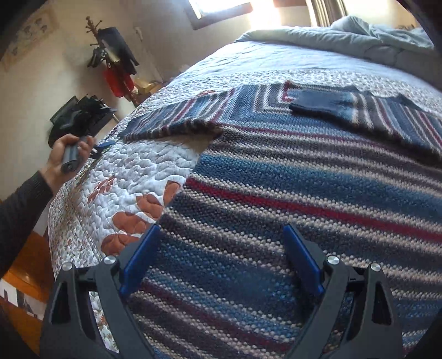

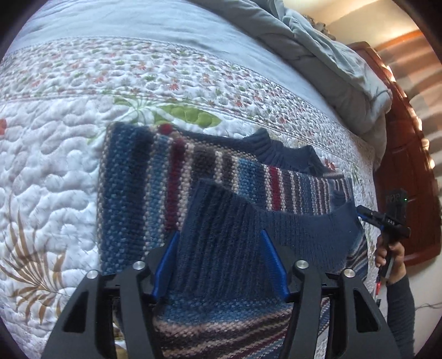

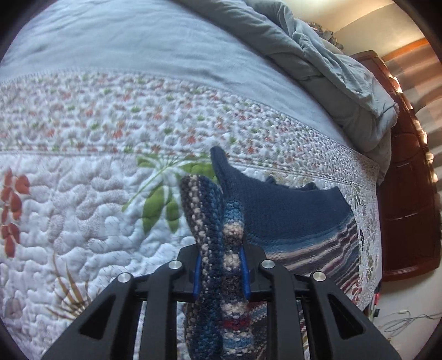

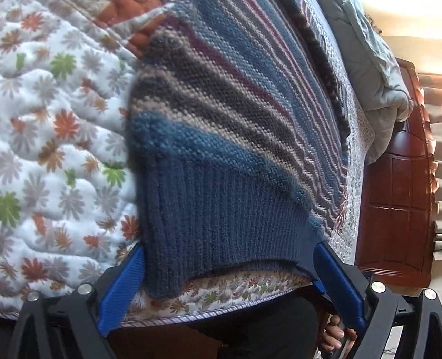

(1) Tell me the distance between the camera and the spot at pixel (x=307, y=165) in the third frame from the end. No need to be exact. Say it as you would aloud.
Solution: Eleven inches.
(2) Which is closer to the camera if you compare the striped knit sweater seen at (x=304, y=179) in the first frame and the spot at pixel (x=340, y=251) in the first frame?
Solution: The spot at pixel (x=340, y=251) in the first frame.
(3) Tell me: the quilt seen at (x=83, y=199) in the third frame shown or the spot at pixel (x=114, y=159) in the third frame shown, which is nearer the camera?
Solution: The quilt seen at (x=83, y=199) in the third frame shown.
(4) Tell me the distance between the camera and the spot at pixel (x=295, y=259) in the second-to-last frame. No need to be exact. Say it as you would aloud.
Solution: Eight inches.
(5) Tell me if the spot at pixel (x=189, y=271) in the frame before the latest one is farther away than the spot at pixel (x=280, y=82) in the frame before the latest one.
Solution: No.
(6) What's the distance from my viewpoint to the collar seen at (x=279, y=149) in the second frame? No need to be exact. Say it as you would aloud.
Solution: Ten inches.
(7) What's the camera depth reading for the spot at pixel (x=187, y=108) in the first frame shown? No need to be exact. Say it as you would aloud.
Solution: Fourteen inches.
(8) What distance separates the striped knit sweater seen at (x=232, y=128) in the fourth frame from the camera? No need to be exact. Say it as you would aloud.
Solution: Six inches.
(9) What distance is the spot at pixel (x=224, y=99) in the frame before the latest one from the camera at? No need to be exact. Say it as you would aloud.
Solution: Eleven inches.
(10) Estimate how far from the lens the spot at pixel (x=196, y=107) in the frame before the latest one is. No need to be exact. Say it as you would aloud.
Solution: Ten inches.
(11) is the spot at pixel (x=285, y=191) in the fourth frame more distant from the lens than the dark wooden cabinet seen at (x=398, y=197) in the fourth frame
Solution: No.
